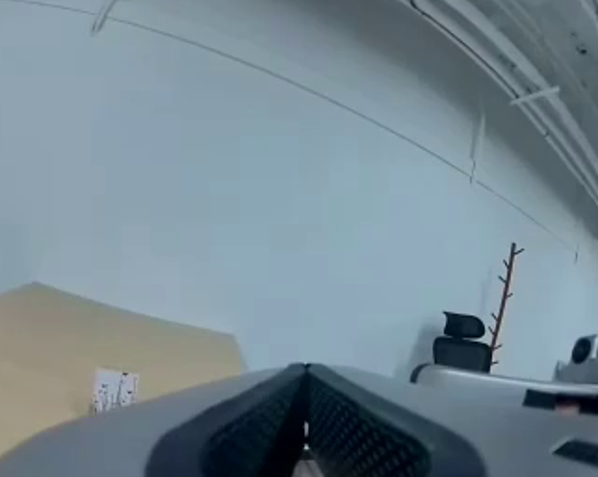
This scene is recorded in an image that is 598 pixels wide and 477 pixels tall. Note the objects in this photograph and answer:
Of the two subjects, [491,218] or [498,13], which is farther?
[491,218]

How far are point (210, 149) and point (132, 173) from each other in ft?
1.235

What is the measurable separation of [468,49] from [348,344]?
1.944 meters

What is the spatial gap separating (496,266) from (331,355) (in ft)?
5.065

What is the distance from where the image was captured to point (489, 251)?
6.355 feet

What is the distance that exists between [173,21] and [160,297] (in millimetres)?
1392

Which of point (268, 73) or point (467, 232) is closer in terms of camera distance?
point (268, 73)

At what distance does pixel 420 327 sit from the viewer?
5.621 ft

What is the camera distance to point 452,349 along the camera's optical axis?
145.2 centimetres

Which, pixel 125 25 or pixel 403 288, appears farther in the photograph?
pixel 403 288

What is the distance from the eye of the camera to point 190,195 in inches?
48.41

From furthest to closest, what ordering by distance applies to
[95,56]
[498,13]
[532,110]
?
[532,110], [498,13], [95,56]

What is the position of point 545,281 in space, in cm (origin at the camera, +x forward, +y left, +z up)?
(230.7, -249.6, -46.3)

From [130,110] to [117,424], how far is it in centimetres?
143.5

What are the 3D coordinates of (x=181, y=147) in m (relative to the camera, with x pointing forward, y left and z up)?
(1.204, 0.549, 0.420)

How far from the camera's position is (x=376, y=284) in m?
1.579

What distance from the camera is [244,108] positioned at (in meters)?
1.292

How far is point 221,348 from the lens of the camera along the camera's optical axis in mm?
1118

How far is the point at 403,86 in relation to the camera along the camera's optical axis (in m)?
1.619

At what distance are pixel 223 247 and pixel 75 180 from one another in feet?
2.487

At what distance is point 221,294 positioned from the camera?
51.00 inches

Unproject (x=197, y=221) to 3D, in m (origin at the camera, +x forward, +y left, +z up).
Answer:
(1.248, 0.467, 0.075)

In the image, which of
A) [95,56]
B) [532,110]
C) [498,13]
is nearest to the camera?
[95,56]
